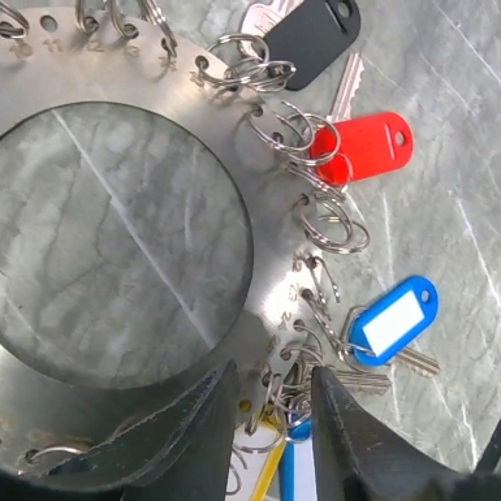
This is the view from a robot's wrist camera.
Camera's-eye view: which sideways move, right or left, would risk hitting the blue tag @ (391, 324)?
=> right
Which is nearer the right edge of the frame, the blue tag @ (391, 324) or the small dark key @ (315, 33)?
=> the blue tag
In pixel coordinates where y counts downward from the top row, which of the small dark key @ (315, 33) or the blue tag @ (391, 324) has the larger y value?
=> the blue tag
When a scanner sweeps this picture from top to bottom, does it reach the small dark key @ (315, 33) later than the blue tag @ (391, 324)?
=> no
